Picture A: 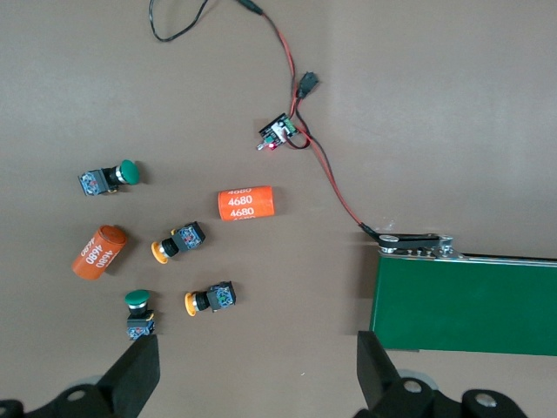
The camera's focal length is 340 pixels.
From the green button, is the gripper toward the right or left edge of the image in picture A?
right

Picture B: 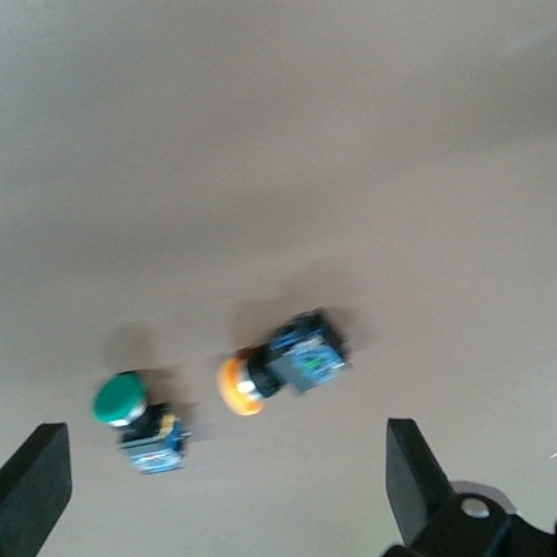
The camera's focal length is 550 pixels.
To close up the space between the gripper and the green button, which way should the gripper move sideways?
left

